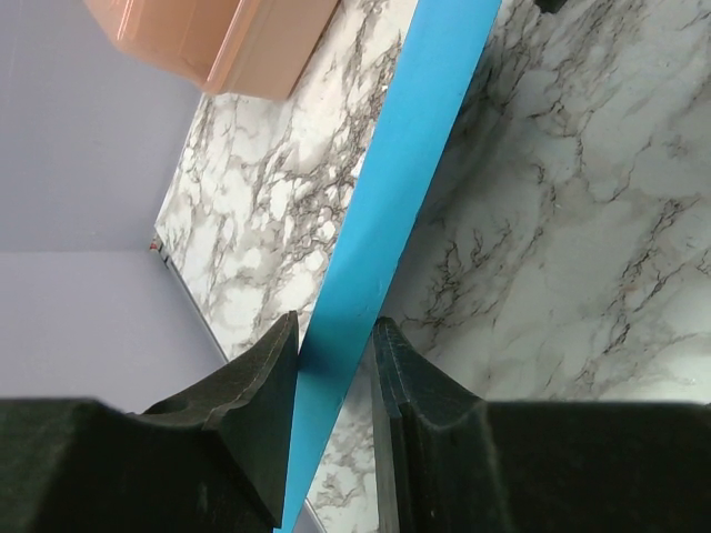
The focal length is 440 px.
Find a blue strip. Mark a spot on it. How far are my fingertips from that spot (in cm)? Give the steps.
Where the fingertips would meet: pixel (339, 326), depth ≈ 14.9 cm
Blue strip: pixel (448, 33), depth ≈ 11.5 cm
Ahead = object depth - fingertip depth = 11.5 - 14.9 = -3.4 cm
Right of the fingertips ≈ 3.0 cm
Down from the fingertips ≈ -8.2 cm
Total distance = sqrt(ahead^2 + right^2 + down^2) = sqrt((-3.4)^2 + 3.0^2 + (-8.2)^2) = 9.4 cm
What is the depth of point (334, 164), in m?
0.516
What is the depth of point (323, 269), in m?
0.535
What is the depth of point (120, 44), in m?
0.401
